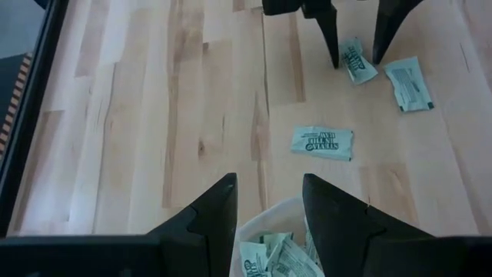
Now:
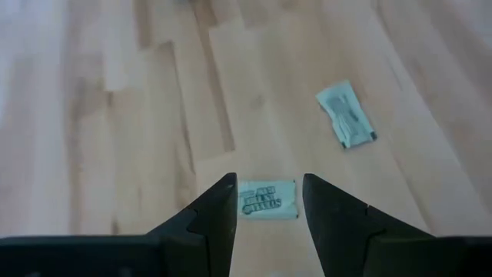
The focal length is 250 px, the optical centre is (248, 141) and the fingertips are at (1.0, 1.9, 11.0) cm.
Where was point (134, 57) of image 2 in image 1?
[229, 16]
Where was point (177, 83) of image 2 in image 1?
[263, 42]
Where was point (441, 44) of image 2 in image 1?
out of view
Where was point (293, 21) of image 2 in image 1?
out of view
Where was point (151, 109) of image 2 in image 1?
[239, 61]
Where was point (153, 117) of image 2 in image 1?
[240, 67]
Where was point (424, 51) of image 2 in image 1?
out of view
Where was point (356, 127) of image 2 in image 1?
[416, 96]
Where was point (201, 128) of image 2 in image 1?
[279, 81]
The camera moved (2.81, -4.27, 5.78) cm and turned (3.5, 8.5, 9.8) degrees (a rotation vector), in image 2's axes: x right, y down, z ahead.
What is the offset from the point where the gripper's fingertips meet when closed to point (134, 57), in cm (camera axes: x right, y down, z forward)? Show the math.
In image 1: (229, 16)
Lens distortion: small
Corrected for the turn = (229, 16) rotated by (-3.5, -8.5, -9.8) degrees = (172, 39)
Parallax in x = 172 − 134 = 38 px
Pixels from centre = 172 − 248 = -76 px
Depth = (focal length × move right − pixels from centre × move ahead) / parallax = (250 × 2.81 − (-76) × 5.78) / 38 = (702.5 − (-439.28)) / 38 = 1141.78 / 38 = 30.0 cm
Right of the camera = (x − centre x) × depth / focal length = (134 − 248) × 30.0 / 250 = -13.7 cm
Down from the camera = (y − centre y) × depth / focal length = (57 − 141) × 30.0 / 250 = -10.1 cm
From the fingertips = (right, down, depth) − fingertips = (-13.7, -10.1, 30.0) − (1.0, 1.9, 11.0) = (-14.7, -12.0, 19.0) cm
Between the fingers? no
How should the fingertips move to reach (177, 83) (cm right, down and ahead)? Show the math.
In image 1: (263, 42)
Lens distortion: small
Corrected for the turn = (263, 42) rotated by (-3.5, -8.5, -9.8) degrees = (211, 61)
Parallax in x = 211 − 177 = 34 px
Pixels from centre = 211 − 248 = -37 px
Depth = (focal length × move right − pixels from centre × move ahead) / parallax = (250 × 2.81 − (-37) × 5.78) / 34 = (702.5 − (-213.86)) / 34 = 916.36 / 34 = 27.0 cm
Right of the camera = (x − centre x) × depth / focal length = (177 − 248) × 27.0 / 250 = -7.7 cm
Down from the camera = (y − centre y) × depth / focal length = (83 − 141) × 27.0 / 250 = -6.3 cm
From the fingertips = (right, down, depth) − fingertips = (-7.7, -6.3, 27.0) − (1.0, 1.9, 11.0) = (-8.7, -8.2, 16.0) cm
Between the fingers? no
